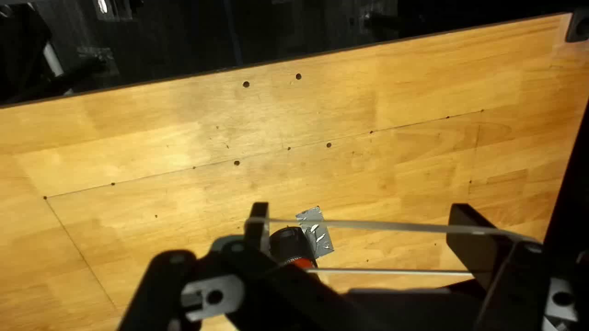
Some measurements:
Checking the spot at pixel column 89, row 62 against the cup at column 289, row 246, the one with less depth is the cup at column 289, row 246.
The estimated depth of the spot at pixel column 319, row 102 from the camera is 0.539 metres.
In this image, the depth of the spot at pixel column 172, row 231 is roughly 0.605 metres.
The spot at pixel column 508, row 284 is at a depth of 0.091 metres.
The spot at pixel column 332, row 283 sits 0.750 metres from the camera.
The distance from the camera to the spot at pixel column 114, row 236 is 0.587 metres.
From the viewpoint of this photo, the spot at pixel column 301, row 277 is 0.092 metres away.
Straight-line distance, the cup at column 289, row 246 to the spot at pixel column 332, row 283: 0.198 metres.
